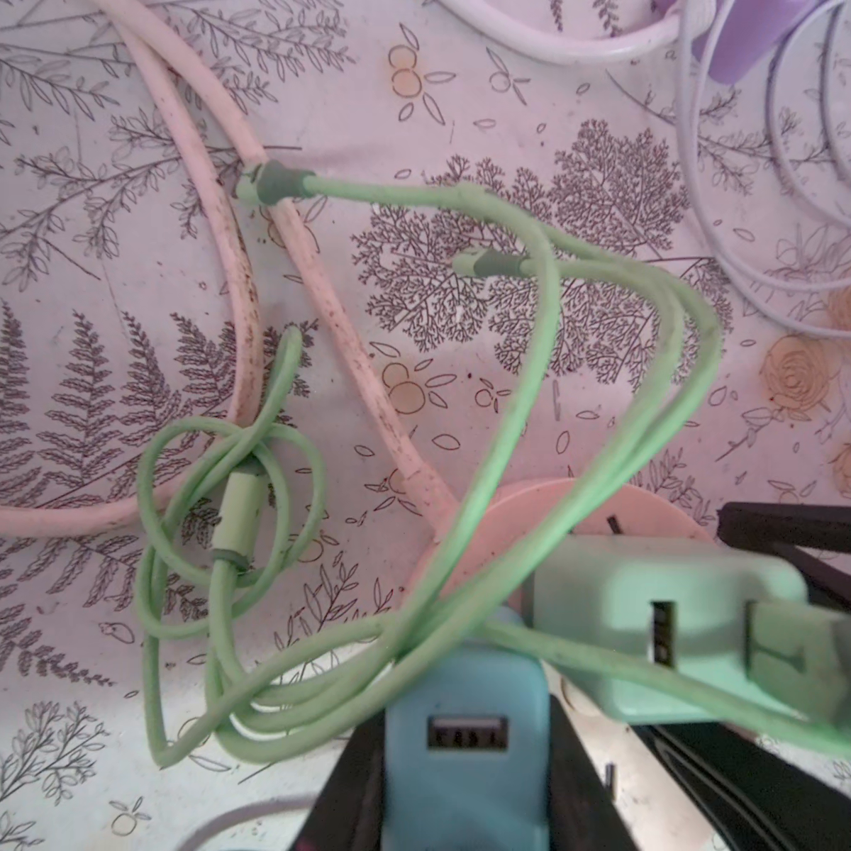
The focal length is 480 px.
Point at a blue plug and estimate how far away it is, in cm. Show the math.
Location: (469, 728)
Opposite edges: (385, 745), (548, 746)
Apparent span = √((548 - 385)² + (746 - 745)²) = 163 px
Real span ≈ 2.6 cm
Depth = focal length × real span / apparent span = 480 × 2.6 / 163 = 7.7 cm
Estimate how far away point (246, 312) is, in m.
0.13
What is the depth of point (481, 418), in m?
0.15
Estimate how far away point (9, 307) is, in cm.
13.2
